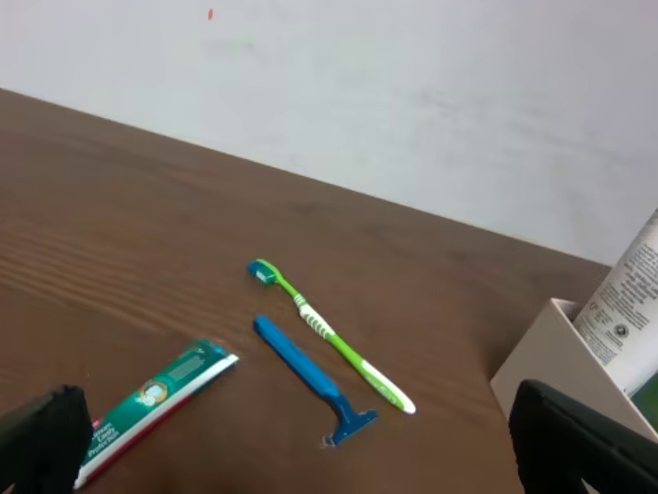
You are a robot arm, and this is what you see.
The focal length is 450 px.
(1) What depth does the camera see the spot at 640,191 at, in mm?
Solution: 597 millimetres
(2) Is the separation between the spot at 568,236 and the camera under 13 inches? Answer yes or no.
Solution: No
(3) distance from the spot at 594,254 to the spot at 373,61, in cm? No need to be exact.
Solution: 41 centimetres
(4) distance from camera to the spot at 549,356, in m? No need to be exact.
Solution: 0.32 metres
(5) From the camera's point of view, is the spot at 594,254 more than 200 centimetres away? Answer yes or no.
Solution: No
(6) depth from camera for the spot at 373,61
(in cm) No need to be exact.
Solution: 54 centimetres
